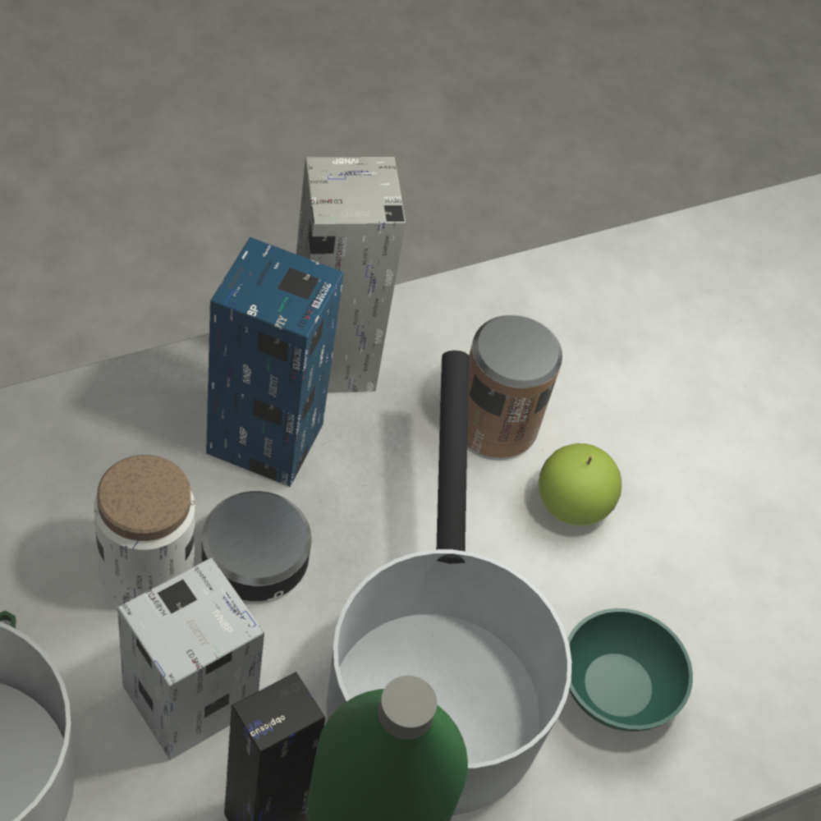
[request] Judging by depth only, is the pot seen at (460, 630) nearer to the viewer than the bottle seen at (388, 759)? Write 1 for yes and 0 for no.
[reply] 0
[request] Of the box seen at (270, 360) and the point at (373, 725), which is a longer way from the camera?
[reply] the box seen at (270, 360)
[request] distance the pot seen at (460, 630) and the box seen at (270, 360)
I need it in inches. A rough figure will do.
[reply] 10 inches
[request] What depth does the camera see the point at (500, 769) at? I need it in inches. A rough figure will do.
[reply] 41 inches
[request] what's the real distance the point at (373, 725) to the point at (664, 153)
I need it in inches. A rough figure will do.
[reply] 71 inches
